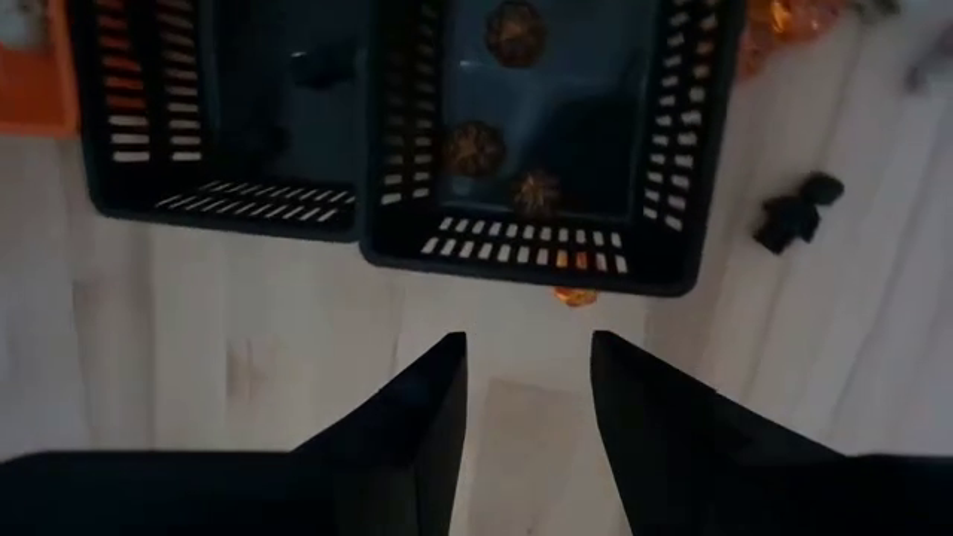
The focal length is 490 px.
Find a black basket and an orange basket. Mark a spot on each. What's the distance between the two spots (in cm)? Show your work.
Black basket: at (644, 51), depth ≈ 18.8 cm
Orange basket: at (32, 104), depth ≈ 18.3 cm
Difference across the image ≈ 23.6 cm
Depth difference = 18.8 - 18.3 = 0.5 cm
Straight-line distance = √(difference across the image² + depth difference²) = √(23.6² + 0.5²) = 23.6 cm
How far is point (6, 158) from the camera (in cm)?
24.6
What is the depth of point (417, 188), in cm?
19.8
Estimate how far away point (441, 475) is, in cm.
7.6
